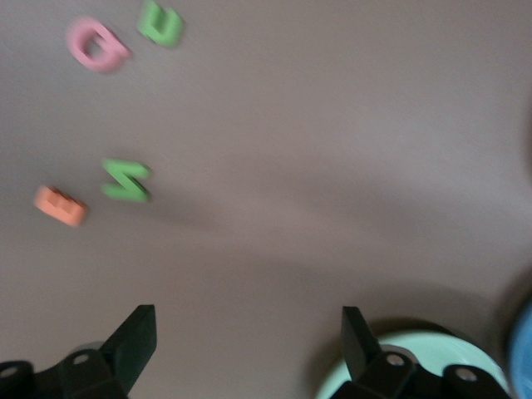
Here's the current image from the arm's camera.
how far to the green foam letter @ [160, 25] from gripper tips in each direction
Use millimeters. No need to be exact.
left: 70, up: 186 and forward: 87
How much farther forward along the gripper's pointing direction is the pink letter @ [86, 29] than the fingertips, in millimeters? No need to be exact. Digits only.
81
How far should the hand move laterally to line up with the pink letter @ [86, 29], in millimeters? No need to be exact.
left: 121
